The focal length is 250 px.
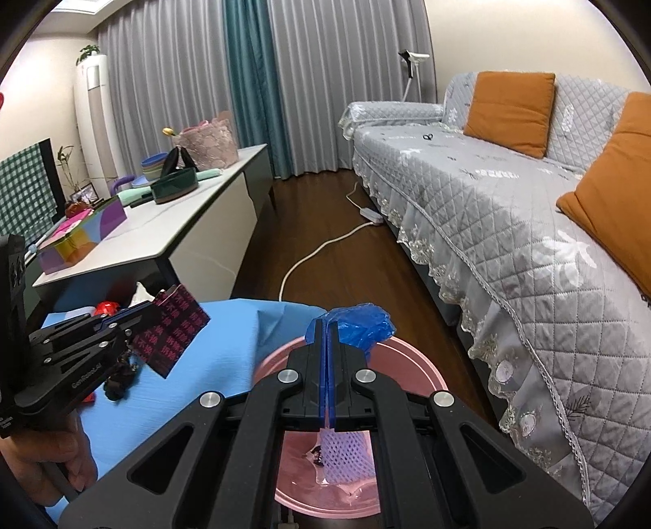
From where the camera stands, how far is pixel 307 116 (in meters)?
1.785

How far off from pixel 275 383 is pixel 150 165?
985 millimetres

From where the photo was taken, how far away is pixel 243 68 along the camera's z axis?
144.4 centimetres

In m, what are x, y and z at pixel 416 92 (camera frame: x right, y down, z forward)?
(0.744, -1.419, 1.576)

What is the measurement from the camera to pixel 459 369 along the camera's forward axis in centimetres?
51.8

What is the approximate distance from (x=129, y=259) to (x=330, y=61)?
2.057 meters

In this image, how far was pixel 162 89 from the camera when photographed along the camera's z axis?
1415 mm

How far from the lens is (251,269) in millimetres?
975

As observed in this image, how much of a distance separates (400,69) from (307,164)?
119.5cm

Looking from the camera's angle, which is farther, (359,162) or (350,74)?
(350,74)

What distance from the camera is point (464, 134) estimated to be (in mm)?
1012

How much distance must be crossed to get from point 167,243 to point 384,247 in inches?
32.76

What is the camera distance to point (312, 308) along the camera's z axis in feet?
1.510

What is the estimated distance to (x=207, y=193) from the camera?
21.47 inches

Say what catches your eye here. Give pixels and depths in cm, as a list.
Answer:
- pink bin (427, 368): 27.4 cm
- black wrapper (176, 330): 19.4 cm
- blue plastic bag (358, 323): 14.4 cm

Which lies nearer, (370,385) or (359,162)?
(370,385)

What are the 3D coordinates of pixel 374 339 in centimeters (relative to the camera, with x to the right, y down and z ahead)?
(2.9, 4.4, 14.6)

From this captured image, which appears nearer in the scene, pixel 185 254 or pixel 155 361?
pixel 155 361
